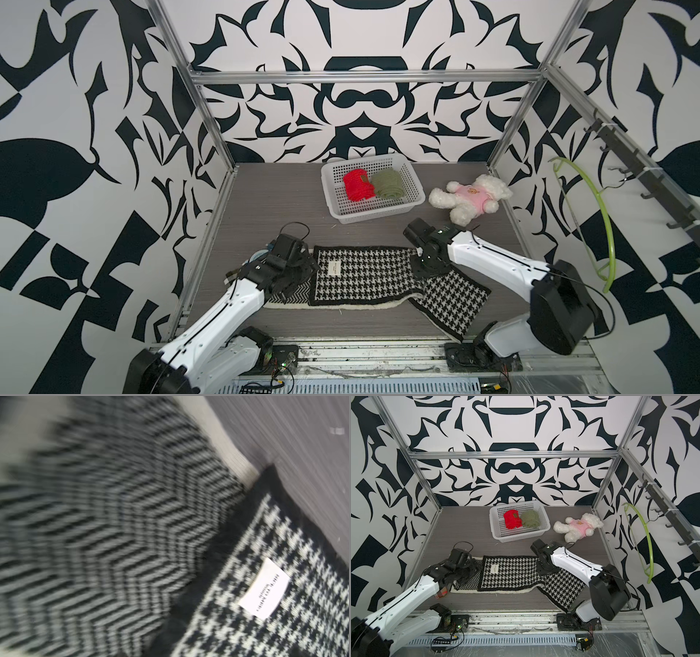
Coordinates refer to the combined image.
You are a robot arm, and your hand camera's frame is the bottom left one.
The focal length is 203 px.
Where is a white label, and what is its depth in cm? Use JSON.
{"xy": [265, 591], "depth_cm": 19.2}
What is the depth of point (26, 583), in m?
0.12
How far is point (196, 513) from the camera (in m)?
0.16
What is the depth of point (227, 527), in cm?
16.7
